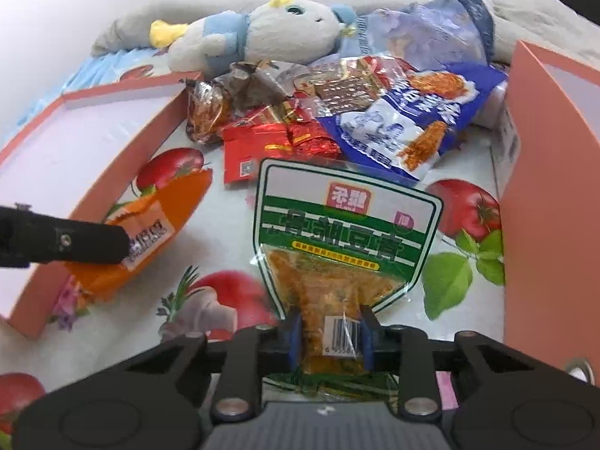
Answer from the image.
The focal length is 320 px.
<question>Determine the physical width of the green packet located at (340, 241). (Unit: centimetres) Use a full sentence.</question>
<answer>The green packet located at (340, 241) is roughly 8 centimeters across.</answer>
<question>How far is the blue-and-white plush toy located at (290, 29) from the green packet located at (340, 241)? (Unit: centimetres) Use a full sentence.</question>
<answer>The actual distance between the blue-and-white plush toy located at (290, 29) and the green packet located at (340, 241) is close to 30 centimeters.</answer>
